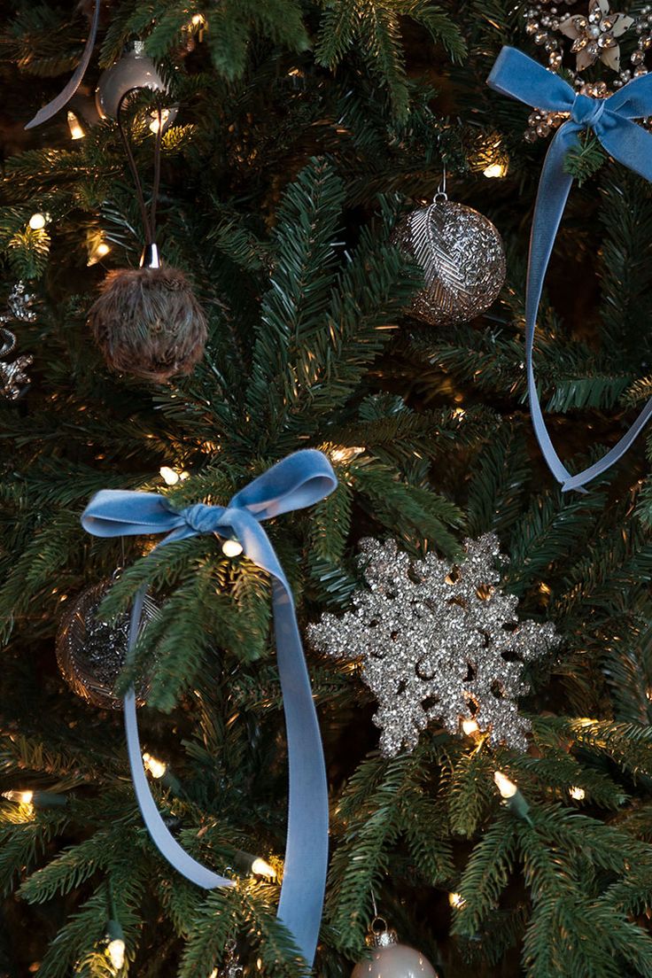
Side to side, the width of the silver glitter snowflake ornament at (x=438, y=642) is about 7 in.
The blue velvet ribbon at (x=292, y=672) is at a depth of 38 in.
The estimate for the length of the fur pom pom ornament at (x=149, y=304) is 7 in.
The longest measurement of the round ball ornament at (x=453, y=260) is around 4 in.
